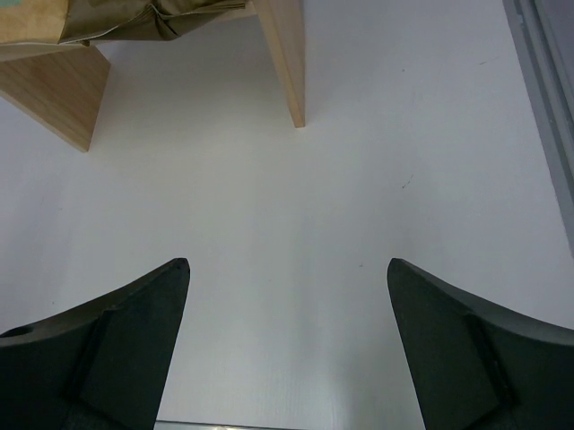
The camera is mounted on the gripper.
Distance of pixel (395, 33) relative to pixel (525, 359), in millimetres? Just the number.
606
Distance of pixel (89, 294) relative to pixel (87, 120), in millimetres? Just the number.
308
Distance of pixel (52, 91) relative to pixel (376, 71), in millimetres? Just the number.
506
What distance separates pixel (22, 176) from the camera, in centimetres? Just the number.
62.0
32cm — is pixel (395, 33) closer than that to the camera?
no
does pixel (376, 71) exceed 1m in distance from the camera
no
